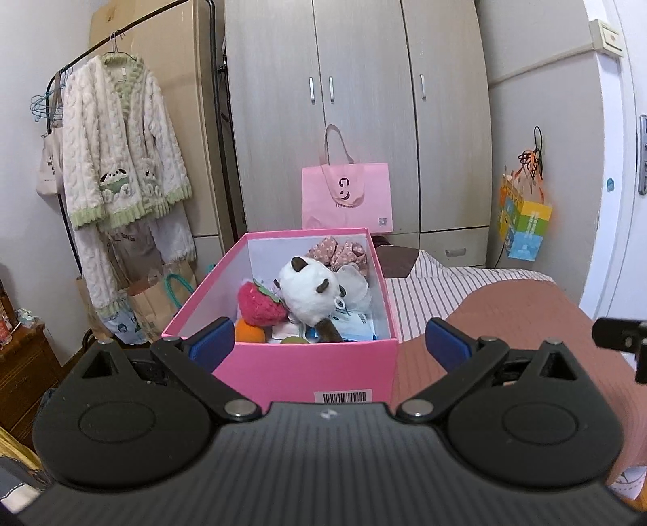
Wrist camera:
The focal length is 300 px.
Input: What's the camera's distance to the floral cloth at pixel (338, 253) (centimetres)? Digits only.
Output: 44.0
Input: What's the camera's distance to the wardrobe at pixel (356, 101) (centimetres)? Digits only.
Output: 103.3
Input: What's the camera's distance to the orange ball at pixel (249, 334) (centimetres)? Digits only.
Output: 35.6
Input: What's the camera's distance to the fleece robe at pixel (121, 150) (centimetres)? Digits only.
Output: 83.0
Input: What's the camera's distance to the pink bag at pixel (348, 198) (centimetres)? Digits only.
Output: 104.6
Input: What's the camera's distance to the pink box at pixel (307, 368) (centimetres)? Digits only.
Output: 22.7
